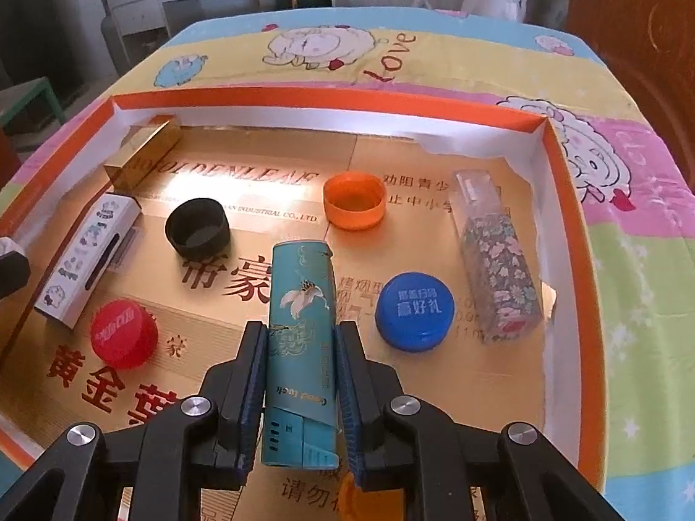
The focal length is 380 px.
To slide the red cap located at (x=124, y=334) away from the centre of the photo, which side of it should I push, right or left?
right
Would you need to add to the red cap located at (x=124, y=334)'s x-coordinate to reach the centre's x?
yes
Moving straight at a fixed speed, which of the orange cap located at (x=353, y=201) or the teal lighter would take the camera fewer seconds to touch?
the teal lighter
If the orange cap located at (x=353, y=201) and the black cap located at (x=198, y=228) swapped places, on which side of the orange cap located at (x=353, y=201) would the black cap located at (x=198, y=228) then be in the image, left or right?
right
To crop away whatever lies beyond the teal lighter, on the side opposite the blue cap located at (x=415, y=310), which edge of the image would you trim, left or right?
left
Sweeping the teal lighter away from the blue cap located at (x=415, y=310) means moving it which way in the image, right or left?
left
